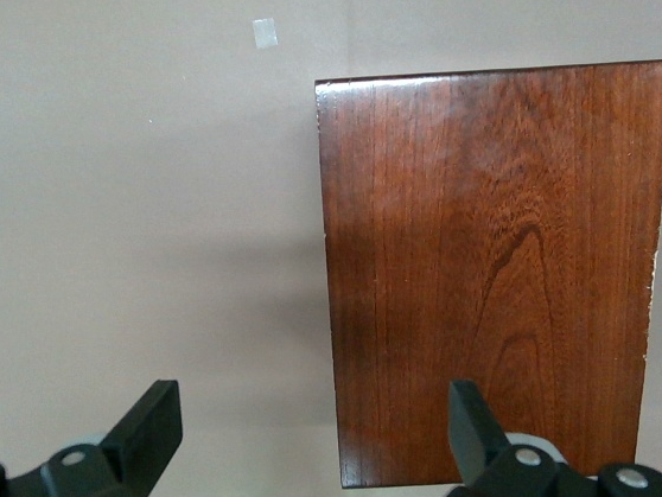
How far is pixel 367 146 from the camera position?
0.332m

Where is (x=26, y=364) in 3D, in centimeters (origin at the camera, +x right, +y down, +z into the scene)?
(-40.5, 15.4, 60.3)

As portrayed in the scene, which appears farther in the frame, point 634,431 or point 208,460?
point 208,460

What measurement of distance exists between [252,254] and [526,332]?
1.074 ft

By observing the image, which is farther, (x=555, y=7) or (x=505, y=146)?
(x=555, y=7)

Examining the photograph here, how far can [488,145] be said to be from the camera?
0.333 metres

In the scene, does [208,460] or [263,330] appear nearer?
[263,330]

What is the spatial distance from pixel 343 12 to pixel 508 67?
0.642 ft

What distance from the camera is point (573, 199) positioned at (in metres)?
0.344

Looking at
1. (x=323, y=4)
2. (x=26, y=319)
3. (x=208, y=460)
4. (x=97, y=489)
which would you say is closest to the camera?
(x=97, y=489)

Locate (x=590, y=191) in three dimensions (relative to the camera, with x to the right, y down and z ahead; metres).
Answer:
(0.193, -0.043, 0.342)

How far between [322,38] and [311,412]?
1.542 feet

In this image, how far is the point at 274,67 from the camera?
51.5 cm

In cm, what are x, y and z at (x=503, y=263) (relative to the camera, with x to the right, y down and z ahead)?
(13.3, 1.2, 35.5)

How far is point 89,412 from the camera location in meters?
0.620

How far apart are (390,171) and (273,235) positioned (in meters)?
0.256

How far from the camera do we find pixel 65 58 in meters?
0.510

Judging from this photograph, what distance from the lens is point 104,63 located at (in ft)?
1.678

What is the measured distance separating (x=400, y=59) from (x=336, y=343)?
33.1 centimetres

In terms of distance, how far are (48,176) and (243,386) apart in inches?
14.08

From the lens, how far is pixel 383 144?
332 mm

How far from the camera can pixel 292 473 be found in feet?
2.121

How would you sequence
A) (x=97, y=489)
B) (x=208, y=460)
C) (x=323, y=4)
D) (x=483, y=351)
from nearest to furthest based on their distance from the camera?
(x=97, y=489)
(x=483, y=351)
(x=323, y=4)
(x=208, y=460)
